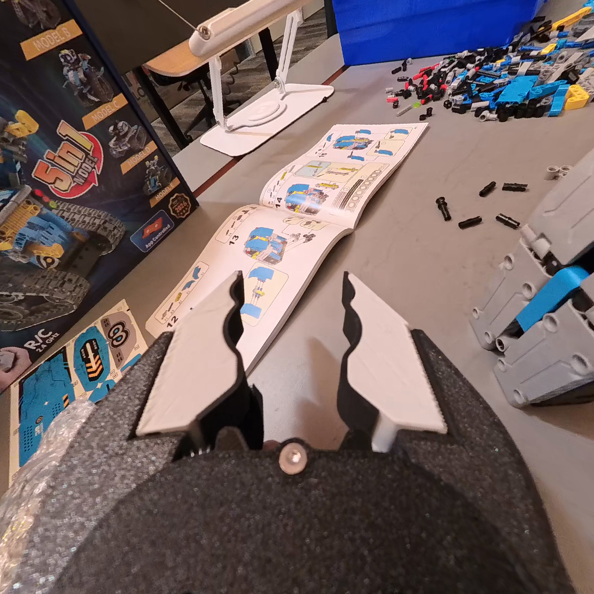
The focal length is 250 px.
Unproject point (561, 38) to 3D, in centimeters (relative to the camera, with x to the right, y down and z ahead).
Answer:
(34.1, -33.3, 32.2)

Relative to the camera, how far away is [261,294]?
21.2cm

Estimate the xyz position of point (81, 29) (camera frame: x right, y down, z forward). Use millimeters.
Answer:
(-169, -210, 196)

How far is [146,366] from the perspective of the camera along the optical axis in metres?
0.076

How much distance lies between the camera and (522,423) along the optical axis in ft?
0.423

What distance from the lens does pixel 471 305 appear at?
0.169m

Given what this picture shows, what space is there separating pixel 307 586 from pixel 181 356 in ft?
0.206

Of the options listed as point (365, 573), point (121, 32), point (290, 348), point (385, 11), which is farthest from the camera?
point (385, 11)

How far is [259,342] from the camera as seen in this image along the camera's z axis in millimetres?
191

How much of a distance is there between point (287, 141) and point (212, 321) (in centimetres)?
37.4

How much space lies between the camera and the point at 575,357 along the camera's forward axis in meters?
0.089

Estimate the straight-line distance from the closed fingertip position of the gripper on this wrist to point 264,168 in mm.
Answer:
264

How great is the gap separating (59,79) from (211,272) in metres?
0.186

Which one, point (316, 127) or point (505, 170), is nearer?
point (505, 170)

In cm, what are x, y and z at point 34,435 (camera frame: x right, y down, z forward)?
(-21.9, 11.6, 20.8)

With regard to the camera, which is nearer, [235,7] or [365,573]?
[365,573]

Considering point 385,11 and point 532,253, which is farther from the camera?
point 385,11

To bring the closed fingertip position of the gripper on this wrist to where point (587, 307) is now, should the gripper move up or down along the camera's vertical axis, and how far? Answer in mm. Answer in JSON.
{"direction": "down", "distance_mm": 18}

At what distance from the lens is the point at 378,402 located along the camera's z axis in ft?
0.219

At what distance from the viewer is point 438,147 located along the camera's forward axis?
271 mm

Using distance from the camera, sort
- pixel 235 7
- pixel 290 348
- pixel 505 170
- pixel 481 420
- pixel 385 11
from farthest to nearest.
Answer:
pixel 385 11 → pixel 235 7 → pixel 505 170 → pixel 290 348 → pixel 481 420

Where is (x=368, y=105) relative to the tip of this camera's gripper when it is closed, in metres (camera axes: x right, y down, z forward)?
(0.106, -0.269, 0.216)

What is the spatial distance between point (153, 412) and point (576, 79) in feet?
1.483

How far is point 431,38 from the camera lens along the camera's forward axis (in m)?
0.382

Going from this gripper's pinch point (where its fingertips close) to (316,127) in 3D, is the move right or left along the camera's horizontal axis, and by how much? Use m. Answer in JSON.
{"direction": "right", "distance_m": 0.030}

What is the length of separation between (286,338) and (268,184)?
0.195 metres

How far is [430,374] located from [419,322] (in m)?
0.108
